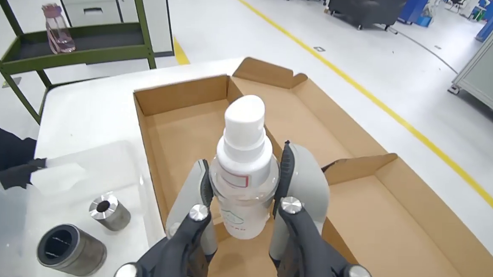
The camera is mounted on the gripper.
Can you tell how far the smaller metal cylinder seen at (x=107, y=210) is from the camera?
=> Maybe 10.8 inches.
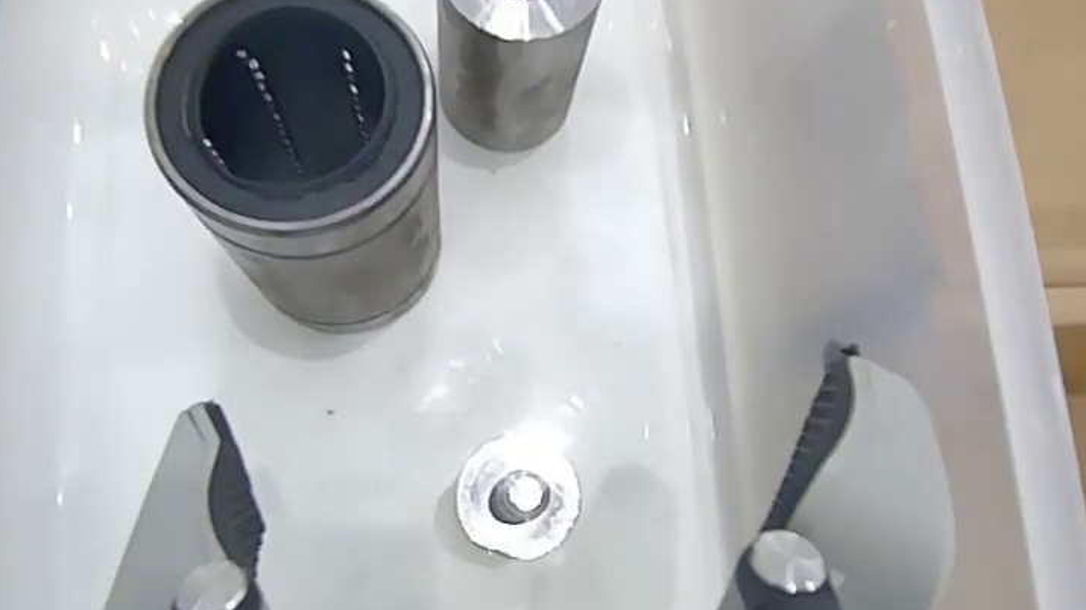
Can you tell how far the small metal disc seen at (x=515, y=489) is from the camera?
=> Maybe 7.3 inches.
